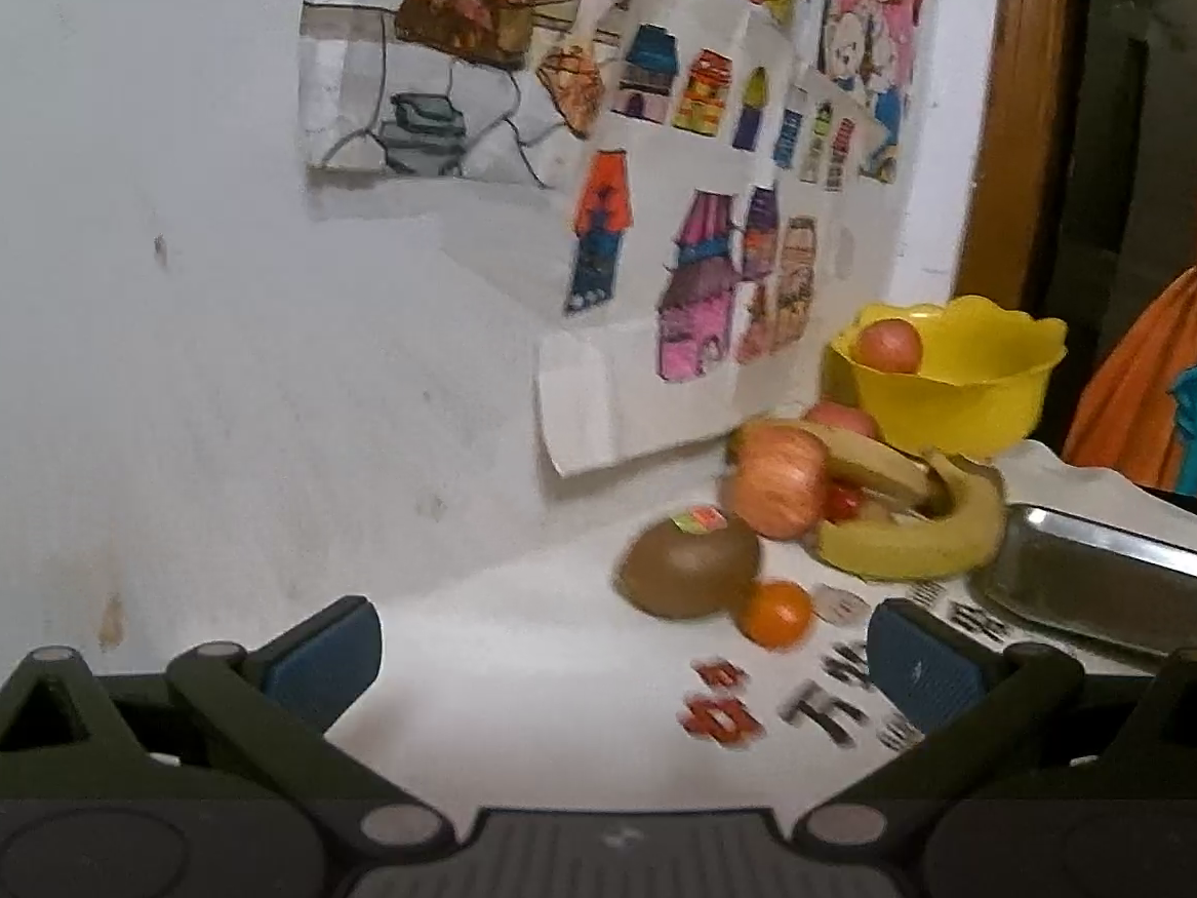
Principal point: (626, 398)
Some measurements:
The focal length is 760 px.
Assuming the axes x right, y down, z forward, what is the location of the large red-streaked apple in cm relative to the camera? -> [8.8, 3.3, 42.7]
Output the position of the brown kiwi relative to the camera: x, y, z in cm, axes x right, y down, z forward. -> [2.9, 6.5, 32.9]
